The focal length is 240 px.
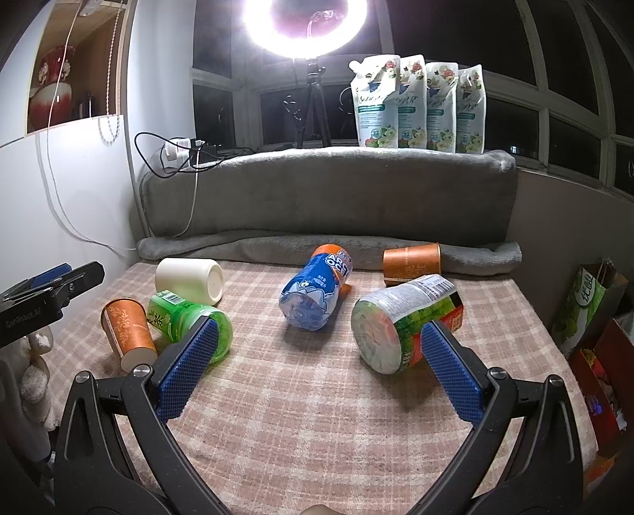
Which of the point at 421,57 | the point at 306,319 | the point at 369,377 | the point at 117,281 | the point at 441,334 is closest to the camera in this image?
the point at 441,334

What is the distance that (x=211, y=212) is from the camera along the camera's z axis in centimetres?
48.5

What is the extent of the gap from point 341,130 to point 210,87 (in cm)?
66.6

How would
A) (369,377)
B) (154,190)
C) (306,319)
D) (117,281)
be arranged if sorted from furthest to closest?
(154,190)
(117,281)
(306,319)
(369,377)

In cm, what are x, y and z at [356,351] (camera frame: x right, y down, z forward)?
(4.3, 11.5, 25.8)

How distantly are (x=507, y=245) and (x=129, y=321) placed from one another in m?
0.594

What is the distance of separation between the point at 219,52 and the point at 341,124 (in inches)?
28.36

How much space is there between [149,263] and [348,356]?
19.77 inches

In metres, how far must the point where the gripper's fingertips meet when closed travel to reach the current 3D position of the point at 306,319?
0.161

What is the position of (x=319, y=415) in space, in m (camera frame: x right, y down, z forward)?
(0.001, 0.150, 0.186)

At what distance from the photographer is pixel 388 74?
0.395 m

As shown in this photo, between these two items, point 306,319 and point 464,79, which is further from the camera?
point 464,79

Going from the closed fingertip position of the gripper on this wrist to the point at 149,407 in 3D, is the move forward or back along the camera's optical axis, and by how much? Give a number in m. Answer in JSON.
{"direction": "back", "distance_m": 0.083}

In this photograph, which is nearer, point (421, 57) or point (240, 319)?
point (240, 319)

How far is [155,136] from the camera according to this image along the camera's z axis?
21.75 inches

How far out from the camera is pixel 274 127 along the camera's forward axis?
1.160 m

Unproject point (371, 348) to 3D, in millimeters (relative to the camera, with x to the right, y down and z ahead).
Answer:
(52, 97, 226)

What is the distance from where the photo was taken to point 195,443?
0.150 meters

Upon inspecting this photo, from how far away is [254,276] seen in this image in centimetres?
42.3

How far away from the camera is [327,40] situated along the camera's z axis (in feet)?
1.219

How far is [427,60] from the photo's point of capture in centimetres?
82.9

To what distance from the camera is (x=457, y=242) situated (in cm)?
40.4

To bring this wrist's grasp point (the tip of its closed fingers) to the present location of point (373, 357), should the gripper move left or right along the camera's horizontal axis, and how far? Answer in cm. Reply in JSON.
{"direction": "right", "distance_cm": 5.4}

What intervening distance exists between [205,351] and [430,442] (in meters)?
0.194

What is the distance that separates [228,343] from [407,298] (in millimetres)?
202

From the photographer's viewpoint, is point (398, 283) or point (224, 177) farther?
point (224, 177)

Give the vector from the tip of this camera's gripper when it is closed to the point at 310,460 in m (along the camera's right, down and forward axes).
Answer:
(-0.007, 0.134, 0.015)
